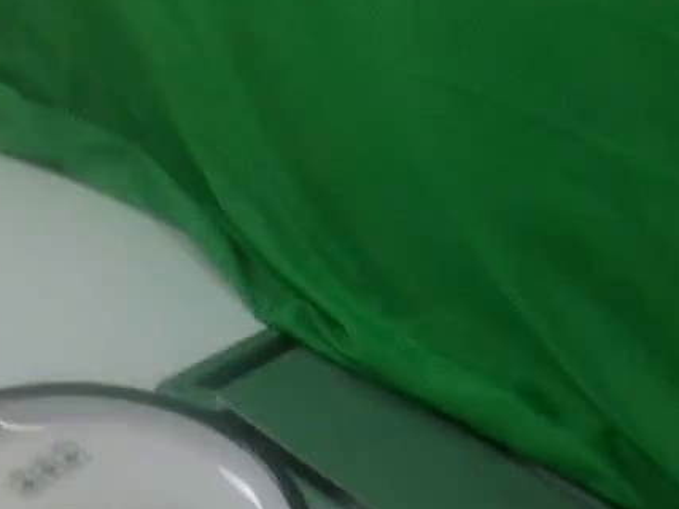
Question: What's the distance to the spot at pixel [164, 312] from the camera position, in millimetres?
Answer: Approximately 786 mm.

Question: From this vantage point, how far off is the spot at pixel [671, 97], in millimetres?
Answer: Approximately 638 mm.

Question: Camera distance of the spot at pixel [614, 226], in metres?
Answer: Approximately 0.68 m.

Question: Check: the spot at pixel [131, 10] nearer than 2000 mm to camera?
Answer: Yes.

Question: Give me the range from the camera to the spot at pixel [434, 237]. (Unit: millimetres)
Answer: Approximately 751 mm.

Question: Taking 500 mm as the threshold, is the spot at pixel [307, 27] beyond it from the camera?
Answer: Yes.

